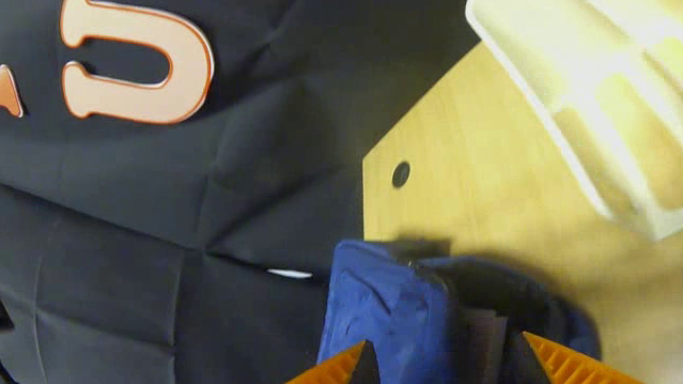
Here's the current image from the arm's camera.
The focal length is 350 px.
point [390, 52] distance to camera ... 20 inches
point [397, 94] distance to camera ... 24 inches
point [219, 242] distance to camera ... 32 inches
point [670, 236] distance to camera ... 7 inches
point [306, 332] distance to camera ... 34 inches
